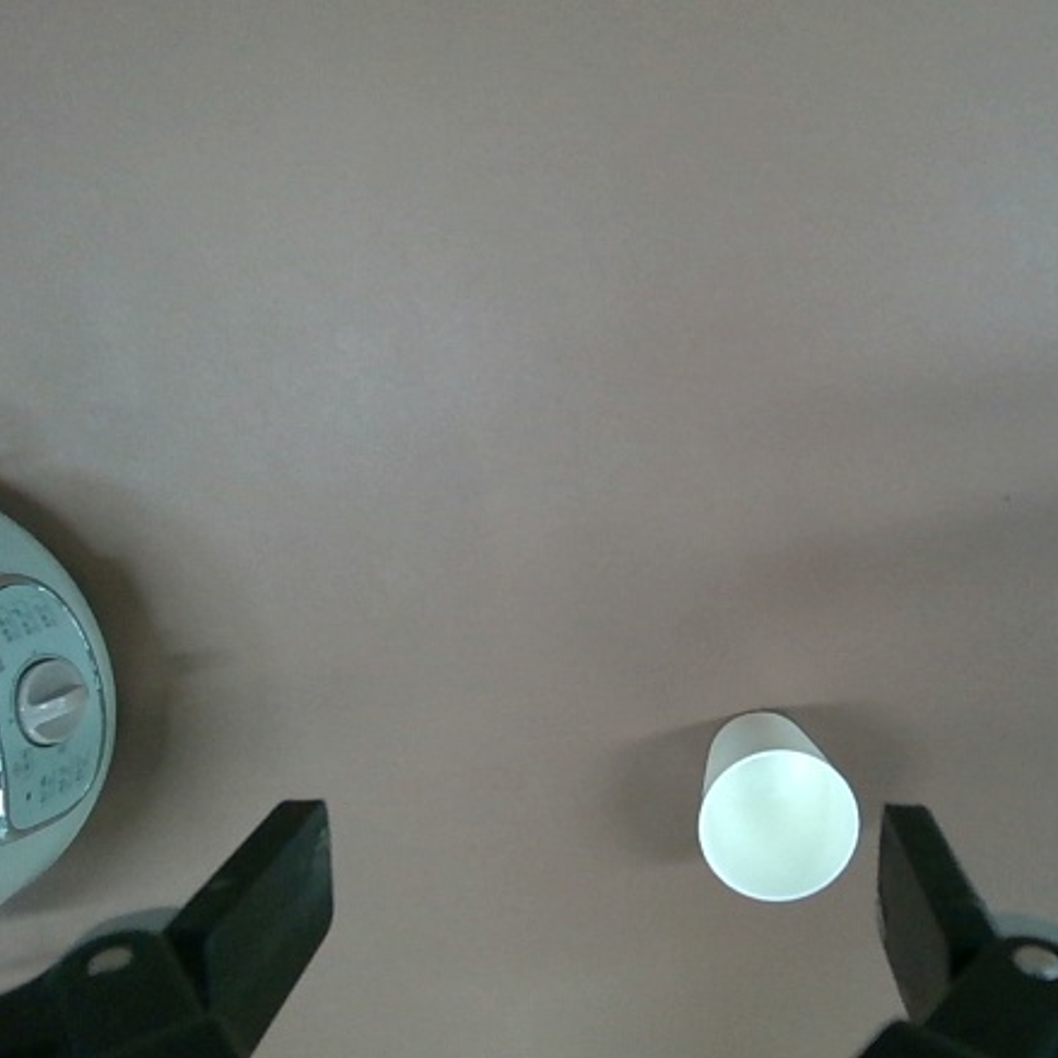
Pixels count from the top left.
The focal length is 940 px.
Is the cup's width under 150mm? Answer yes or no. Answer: Yes.
